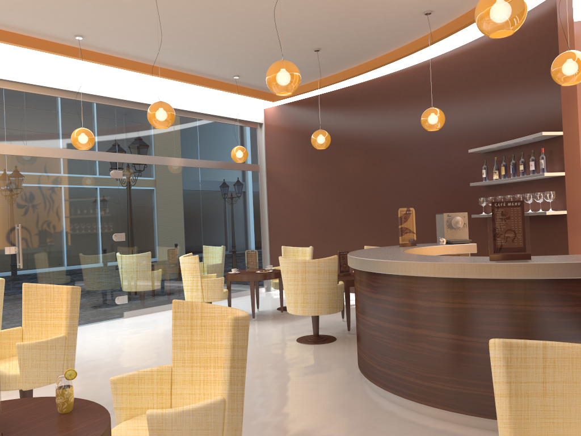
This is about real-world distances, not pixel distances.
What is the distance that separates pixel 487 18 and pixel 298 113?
6.97 meters

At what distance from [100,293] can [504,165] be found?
19.9 ft

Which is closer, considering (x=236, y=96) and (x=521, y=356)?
(x=521, y=356)

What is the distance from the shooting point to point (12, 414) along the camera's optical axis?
205cm

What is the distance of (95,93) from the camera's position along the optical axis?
7718 millimetres

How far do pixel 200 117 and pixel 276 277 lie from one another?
11.8 feet

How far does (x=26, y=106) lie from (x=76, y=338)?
4583mm

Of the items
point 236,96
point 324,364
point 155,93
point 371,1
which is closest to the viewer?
point 324,364

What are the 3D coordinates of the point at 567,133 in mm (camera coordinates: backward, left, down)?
(-5520, -3035, -924)

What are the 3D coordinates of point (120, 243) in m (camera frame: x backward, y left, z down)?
(-8.02, 2.72, 0.41)

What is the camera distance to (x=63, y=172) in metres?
7.39

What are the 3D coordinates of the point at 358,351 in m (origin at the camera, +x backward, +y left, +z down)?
(-4.43, -0.60, 1.17)

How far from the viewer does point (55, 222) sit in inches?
287

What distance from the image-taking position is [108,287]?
7.84 meters

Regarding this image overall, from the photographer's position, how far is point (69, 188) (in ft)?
24.4

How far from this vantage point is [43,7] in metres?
5.78

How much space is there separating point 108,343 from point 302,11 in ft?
15.7

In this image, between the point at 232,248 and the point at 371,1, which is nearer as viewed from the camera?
the point at 371,1

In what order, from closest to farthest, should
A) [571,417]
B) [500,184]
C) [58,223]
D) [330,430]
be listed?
[571,417] < [330,430] < [500,184] < [58,223]

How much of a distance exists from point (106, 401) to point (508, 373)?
11.7ft

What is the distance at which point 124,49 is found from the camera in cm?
721

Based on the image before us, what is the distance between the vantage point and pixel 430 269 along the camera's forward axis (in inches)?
134

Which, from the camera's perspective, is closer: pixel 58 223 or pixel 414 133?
pixel 58 223
